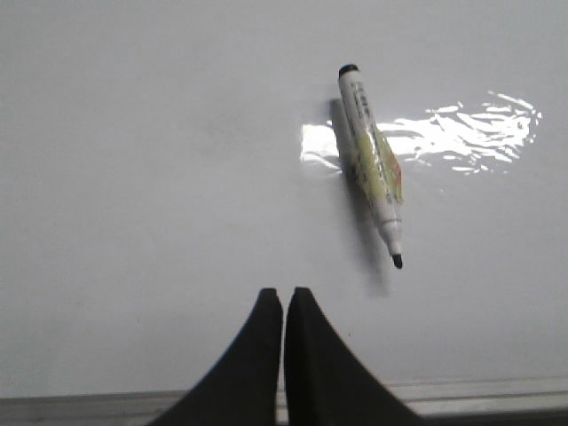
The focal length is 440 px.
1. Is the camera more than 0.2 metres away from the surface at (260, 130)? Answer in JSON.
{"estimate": true}
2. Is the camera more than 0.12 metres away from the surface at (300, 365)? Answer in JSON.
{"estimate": false}
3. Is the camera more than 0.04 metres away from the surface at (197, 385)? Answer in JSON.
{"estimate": true}
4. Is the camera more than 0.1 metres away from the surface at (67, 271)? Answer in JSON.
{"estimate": true}
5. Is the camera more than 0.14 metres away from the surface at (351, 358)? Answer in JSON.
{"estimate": false}
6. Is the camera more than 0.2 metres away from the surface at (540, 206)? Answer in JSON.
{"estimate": true}
